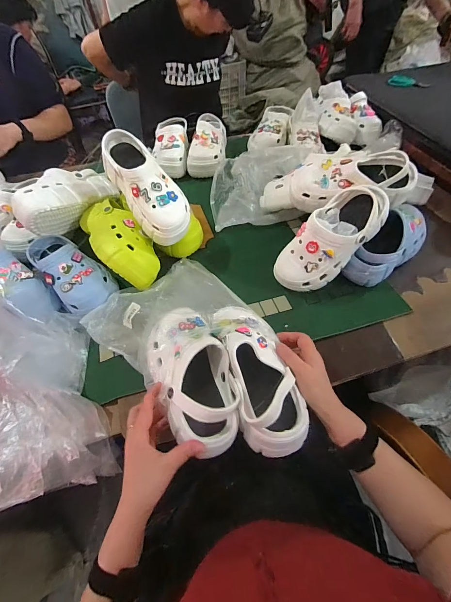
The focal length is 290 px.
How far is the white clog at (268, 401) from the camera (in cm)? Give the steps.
Edge pixels: (239, 306), (284, 457)
Actual size ~ 24.4 cm
Apparent size = sqrt((284 - 239)**2 + (457 - 306)**2) = 158 px
Distance from the camera = focal length * actual size / apparent size = 290 * 24.4 / 158 = 44.8 cm
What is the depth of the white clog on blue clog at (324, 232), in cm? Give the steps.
Edge pixels: (379, 188), (285, 288)
Actual size ~ 28.0 cm
Apparent size = sqrt((379 - 285)**2 + (288 - 188)**2) = 137 px
Distance from the camera = focal length * actual size / apparent size = 290 * 28.0 / 137 = 59.3 cm
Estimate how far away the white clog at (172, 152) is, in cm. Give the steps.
Edge pixels: (177, 117), (172, 179)
Actual size ~ 20.0 cm
Apparent size = sqrt((177 - 172)**2 + (179 - 117)**2) = 62 px
Distance from the camera = focal length * actual size / apparent size = 290 * 20.0 / 62 = 93.5 cm
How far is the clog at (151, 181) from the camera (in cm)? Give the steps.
Edge pixels: (109, 131), (181, 239)
Actual size ~ 27.6 cm
Apparent size = sqrt((181 - 109)**2 + (239 - 131)**2) = 130 px
Distance from the camera = focal length * actual size / apparent size = 290 * 27.6 / 130 = 61.6 cm
